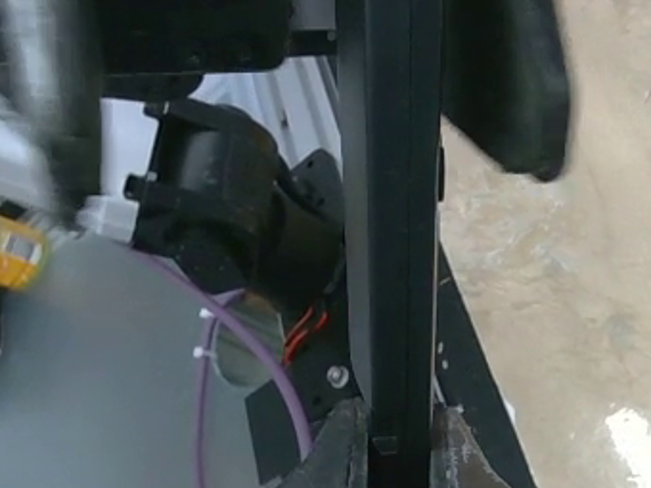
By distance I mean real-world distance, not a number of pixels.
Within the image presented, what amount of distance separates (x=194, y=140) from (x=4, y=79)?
0.885 ft

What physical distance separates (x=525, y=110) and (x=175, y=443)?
488 mm

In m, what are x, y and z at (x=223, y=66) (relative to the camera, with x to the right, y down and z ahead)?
(-0.021, -0.036, 0.164)

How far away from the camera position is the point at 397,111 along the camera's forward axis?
0.09 metres

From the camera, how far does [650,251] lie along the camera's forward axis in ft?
1.18

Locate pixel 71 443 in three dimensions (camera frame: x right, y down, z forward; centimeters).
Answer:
(-20.7, 16.4, 62.8)

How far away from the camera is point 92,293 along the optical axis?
702mm

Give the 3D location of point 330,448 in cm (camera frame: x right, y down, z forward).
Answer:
(0.1, 3.1, 11.4)

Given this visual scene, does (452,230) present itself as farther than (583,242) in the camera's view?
Yes

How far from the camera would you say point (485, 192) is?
1.471ft

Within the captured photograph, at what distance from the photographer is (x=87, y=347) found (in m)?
0.67

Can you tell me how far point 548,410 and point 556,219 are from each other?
108 mm

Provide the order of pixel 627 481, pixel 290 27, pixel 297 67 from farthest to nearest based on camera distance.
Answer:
pixel 297 67
pixel 627 481
pixel 290 27

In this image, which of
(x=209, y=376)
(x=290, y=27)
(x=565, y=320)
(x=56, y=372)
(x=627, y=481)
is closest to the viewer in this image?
(x=290, y=27)

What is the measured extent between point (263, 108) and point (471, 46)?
0.55 meters

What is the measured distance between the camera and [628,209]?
37.7cm

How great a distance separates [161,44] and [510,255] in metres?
0.29

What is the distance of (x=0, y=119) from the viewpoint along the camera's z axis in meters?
0.37

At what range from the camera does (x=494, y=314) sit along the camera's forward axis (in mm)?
406

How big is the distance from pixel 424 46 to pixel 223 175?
1.076 feet

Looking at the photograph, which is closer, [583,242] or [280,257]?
[583,242]

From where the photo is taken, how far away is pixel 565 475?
1.110ft

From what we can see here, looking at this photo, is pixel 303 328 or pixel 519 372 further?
pixel 303 328
